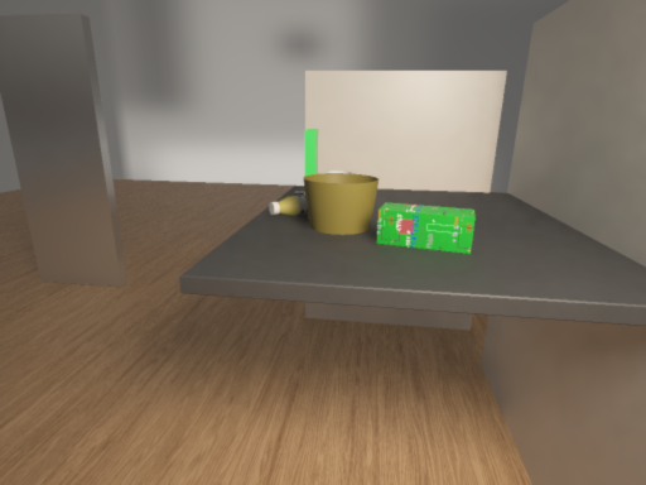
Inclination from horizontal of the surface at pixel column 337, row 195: 83°
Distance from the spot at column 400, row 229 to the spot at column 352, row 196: 119 millimeters
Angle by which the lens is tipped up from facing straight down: 73°
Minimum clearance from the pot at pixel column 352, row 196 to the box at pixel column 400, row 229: 31 millimeters
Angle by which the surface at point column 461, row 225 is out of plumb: 0°
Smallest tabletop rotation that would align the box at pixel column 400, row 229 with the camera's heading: 71°
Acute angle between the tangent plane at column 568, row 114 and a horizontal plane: 90°
